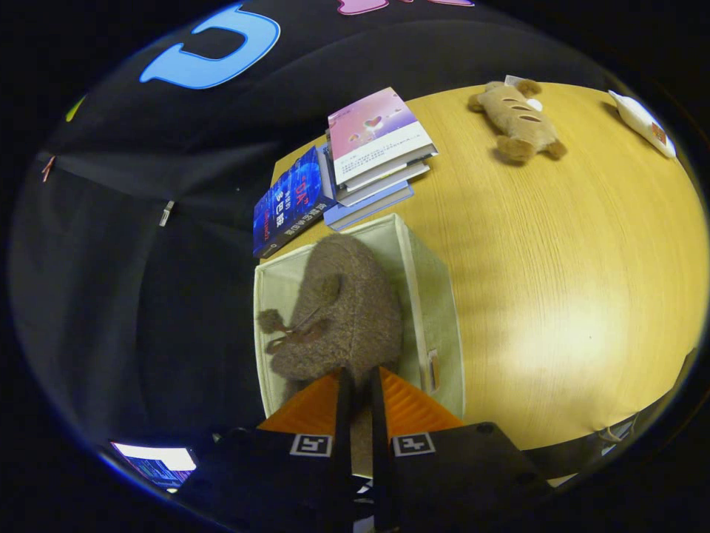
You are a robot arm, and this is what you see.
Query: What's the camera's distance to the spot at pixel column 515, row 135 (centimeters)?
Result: approximately 24.2 centimeters
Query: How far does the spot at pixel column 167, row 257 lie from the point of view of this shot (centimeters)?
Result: approximately 68.1 centimeters
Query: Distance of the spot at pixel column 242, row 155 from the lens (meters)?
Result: approximately 0.670 meters
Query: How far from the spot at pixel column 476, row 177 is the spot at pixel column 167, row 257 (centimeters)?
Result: approximately 94.1 centimeters
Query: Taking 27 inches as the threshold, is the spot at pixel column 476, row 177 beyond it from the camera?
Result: no
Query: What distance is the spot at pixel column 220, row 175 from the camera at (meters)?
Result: approximately 0.729 meters
